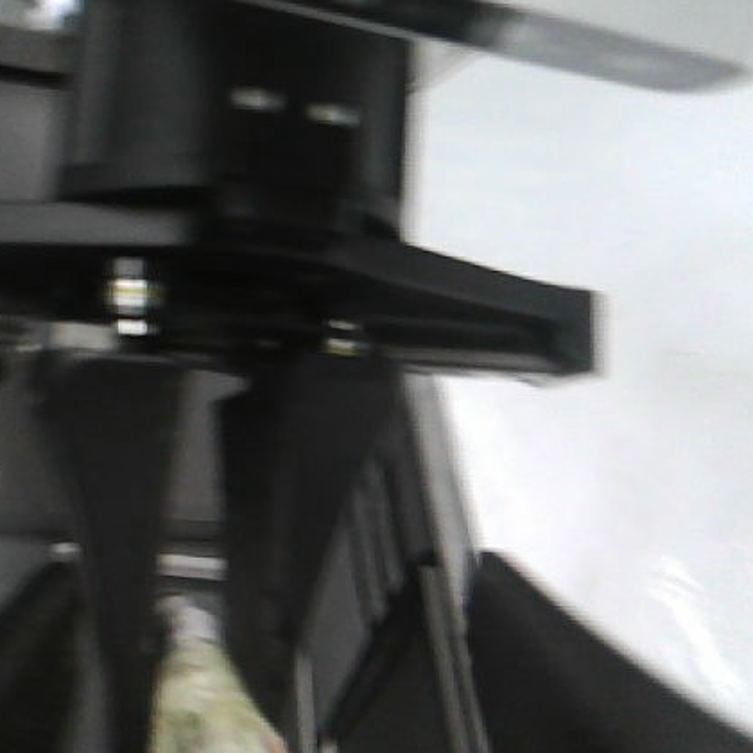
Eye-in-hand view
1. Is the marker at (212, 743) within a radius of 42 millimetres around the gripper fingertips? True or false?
True.
